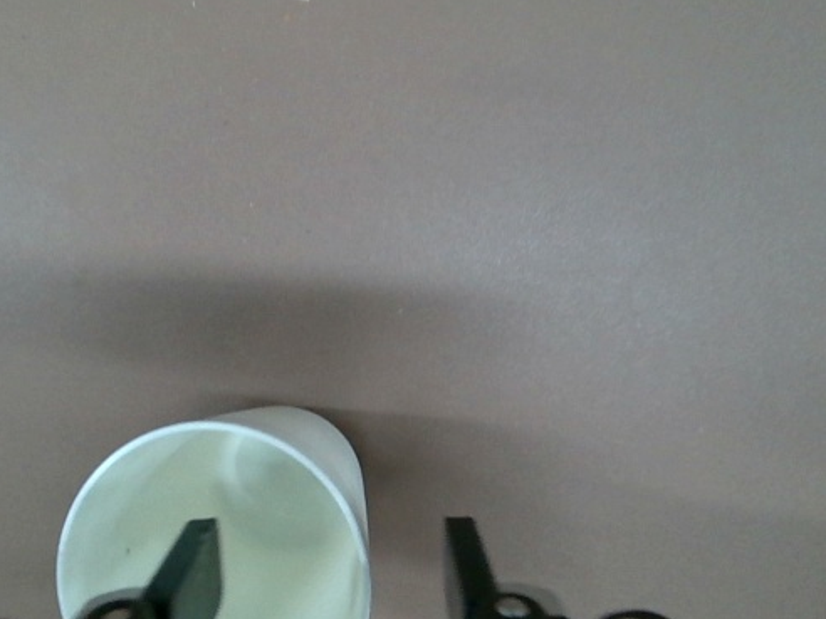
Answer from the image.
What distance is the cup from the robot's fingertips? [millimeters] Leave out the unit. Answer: 71
